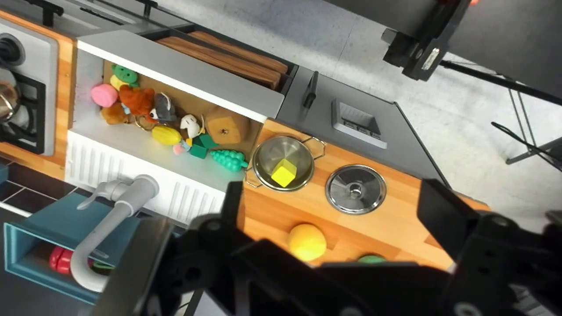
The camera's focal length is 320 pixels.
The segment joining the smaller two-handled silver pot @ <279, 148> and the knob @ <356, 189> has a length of 15 cm.
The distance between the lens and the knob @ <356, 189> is 54 cm.
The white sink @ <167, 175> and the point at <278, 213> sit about 21 cm from each other.
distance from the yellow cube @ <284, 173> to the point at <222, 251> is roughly 42 cm
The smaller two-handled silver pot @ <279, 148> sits 52 cm from the camera.
